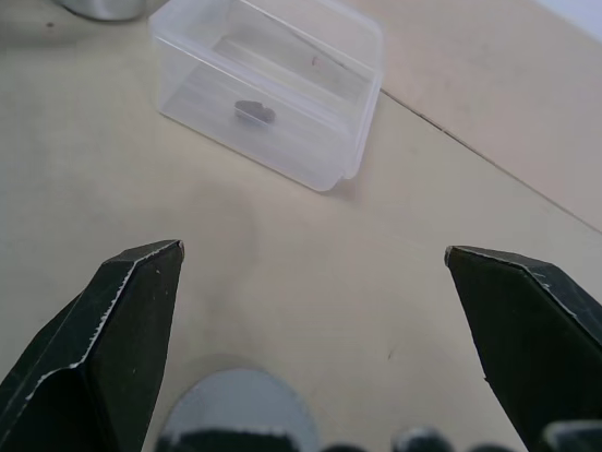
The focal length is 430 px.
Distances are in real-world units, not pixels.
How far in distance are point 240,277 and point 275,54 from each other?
6.58 inches

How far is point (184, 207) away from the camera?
188 millimetres

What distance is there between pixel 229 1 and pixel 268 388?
227 millimetres

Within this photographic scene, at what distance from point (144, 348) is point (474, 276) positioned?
0.07 meters

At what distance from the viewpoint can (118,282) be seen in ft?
0.23

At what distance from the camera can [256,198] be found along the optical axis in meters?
0.21

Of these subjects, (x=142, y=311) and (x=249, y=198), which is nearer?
(x=142, y=311)

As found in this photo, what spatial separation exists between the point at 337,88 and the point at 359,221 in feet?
0.35

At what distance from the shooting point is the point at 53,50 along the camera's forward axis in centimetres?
20.6

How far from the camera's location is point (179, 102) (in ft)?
0.68

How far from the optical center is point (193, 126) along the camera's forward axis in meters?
0.21

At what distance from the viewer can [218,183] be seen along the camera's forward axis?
20.4cm

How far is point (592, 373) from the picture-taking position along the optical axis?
0.06 m

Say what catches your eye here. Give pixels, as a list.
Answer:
- lid [237,412]

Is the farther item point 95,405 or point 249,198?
point 249,198

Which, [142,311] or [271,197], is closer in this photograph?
[142,311]

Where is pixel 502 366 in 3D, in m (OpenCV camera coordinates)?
(0.038, 0.026, 0.083)

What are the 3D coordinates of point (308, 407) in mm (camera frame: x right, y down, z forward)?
(2, 65, 155)
